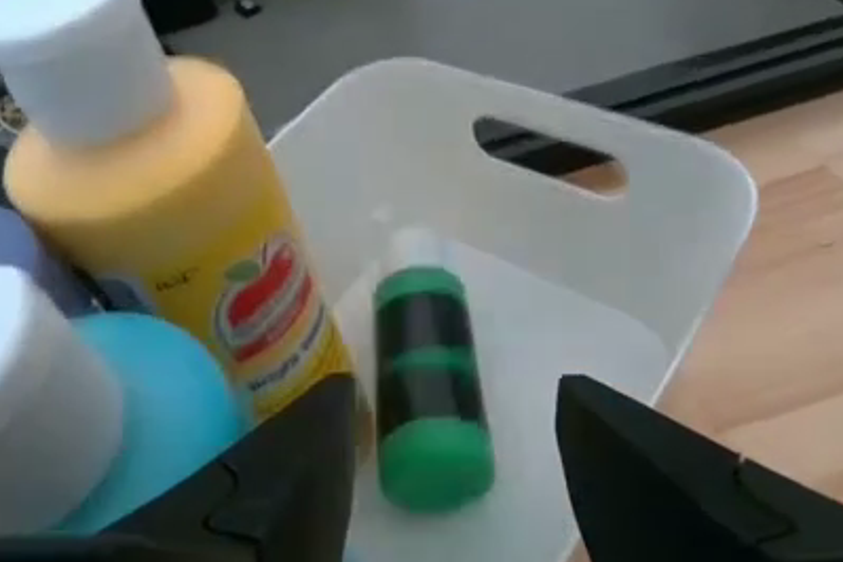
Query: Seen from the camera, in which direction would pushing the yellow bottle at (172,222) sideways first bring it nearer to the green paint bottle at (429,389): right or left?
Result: right
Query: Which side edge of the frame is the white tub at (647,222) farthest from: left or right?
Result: left
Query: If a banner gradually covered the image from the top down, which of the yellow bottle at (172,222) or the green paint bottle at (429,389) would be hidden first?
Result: the yellow bottle
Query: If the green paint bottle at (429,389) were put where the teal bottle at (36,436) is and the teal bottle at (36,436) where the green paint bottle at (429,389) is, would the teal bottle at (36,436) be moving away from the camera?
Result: yes
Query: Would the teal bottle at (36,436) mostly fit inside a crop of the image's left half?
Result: yes
